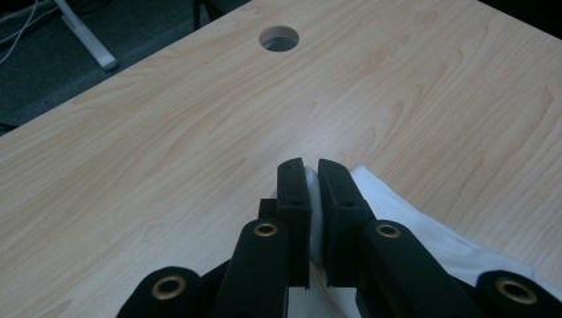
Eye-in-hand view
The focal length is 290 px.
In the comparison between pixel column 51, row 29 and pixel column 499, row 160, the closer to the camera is pixel column 499, row 160.
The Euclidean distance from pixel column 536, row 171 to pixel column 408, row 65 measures 6.4 in.
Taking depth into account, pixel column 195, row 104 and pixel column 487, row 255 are 11.7 in apart.
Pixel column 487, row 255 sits 8.6 in from the camera.
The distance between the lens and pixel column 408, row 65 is 13.1 in.
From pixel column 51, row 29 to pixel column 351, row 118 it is 71.6 in.
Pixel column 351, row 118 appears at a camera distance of 11.7 in.
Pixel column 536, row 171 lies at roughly 10.4 in from the camera.
